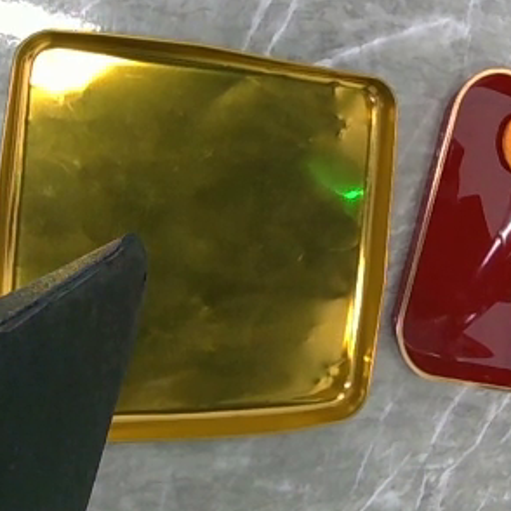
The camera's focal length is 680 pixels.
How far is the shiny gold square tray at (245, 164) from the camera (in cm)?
31.3
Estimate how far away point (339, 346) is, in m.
0.352
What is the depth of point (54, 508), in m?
0.108
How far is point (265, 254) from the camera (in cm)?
33.3
